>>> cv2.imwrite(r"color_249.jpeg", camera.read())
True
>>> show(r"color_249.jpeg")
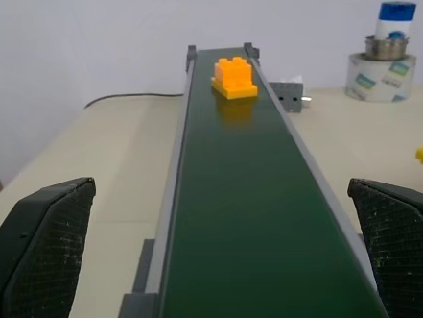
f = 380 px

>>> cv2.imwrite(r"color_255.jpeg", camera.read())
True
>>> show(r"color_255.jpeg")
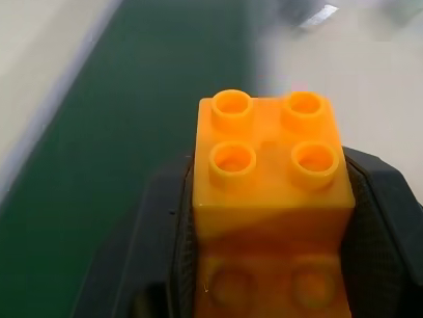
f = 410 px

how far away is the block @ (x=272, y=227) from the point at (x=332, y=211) around 1.1 cm
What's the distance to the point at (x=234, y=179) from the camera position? around 7.3 cm
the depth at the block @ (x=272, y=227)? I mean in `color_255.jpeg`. around 7.7 cm
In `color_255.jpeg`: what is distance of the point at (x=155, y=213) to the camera around 6.9 cm
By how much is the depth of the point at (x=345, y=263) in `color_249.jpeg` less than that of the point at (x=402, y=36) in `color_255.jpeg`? 28.8 cm
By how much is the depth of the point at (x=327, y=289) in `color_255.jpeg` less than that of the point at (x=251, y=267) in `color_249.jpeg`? 6.7 cm
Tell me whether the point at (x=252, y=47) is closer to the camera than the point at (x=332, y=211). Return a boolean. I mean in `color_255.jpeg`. false
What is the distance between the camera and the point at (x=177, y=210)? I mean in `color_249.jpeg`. around 18.5 cm
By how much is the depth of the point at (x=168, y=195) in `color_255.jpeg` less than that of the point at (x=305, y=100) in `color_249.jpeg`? 50.3 cm
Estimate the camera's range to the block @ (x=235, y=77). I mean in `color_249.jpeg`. around 37.4 cm
